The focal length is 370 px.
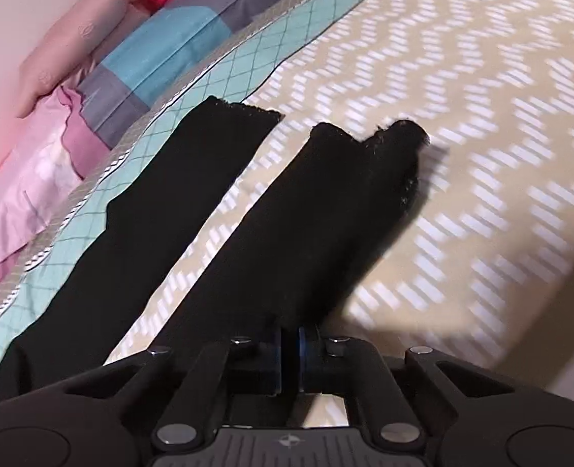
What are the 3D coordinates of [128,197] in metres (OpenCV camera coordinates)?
(-0.129, -0.030, 0.291)

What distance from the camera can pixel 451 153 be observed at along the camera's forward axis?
15.9cm

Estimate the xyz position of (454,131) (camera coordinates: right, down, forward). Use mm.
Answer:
(80, -48, 164)

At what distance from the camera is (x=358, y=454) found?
52mm

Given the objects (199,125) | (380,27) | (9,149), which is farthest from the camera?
(9,149)

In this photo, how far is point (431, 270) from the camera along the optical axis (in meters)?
0.136

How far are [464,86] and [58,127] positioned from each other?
855 millimetres

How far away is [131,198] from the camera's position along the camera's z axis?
11.34 inches

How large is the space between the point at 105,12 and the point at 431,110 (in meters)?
0.986

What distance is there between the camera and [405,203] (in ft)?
0.482

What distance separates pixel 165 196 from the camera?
266 millimetres

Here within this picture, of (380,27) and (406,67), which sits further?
(380,27)

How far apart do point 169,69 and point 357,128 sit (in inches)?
25.52

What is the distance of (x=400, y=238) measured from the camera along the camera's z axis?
0.150 m

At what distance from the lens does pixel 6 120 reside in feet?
3.467

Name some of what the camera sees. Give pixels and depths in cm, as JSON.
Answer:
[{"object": "bed cover", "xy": [508, 104], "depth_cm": 15.4}]

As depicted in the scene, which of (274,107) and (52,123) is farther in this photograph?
(52,123)

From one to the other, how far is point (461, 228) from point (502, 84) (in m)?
0.089
